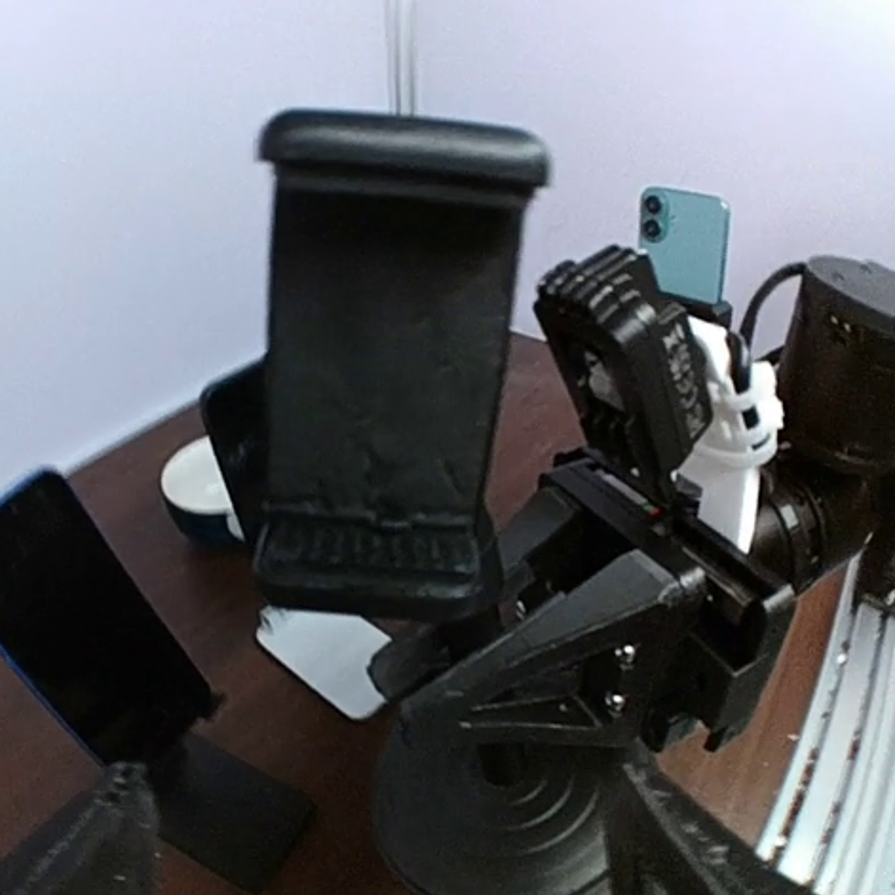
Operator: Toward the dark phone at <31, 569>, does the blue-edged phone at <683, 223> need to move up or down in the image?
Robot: down
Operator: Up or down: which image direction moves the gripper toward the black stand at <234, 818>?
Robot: down
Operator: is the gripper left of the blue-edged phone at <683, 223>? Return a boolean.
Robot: true
